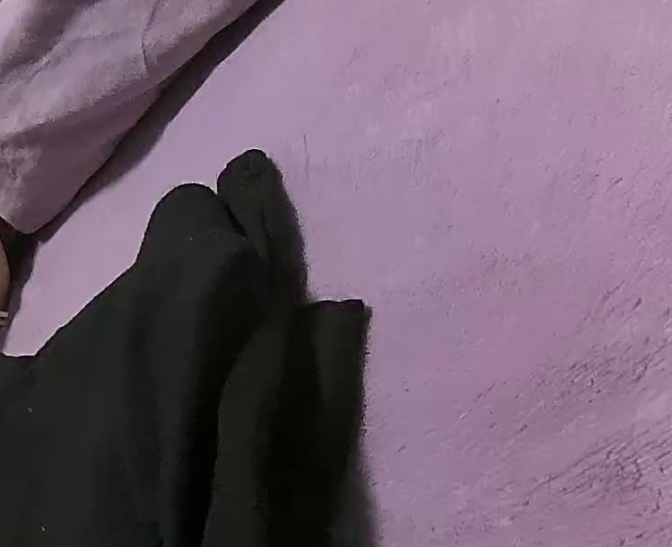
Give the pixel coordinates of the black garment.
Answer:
(169,388)

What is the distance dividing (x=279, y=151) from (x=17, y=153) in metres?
0.283

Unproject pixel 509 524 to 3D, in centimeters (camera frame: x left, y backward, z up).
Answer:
(-3.3, -11.4, -4.5)

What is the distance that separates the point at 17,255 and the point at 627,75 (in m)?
0.537

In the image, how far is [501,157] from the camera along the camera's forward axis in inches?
6.49

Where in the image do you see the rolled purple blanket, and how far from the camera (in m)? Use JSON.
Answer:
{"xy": [115, 1], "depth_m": 0.374}

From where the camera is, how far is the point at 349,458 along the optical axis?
14.6 centimetres

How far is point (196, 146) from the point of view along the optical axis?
0.337m

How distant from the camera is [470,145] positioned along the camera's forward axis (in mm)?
176

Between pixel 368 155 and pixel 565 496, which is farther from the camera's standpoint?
pixel 368 155

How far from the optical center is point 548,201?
146mm

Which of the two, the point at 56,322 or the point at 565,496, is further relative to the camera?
the point at 56,322

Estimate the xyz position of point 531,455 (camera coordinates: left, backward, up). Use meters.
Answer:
(-0.037, -0.119, -0.033)

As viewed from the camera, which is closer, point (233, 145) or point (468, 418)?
point (468, 418)

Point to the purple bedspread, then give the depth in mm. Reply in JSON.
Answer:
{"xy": [625, 224], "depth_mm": 128}

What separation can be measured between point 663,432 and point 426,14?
6.75 inches

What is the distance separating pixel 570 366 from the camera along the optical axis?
0.122 metres

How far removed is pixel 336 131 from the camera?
0.764 ft

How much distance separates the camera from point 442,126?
18.8cm

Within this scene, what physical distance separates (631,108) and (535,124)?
2.7 centimetres
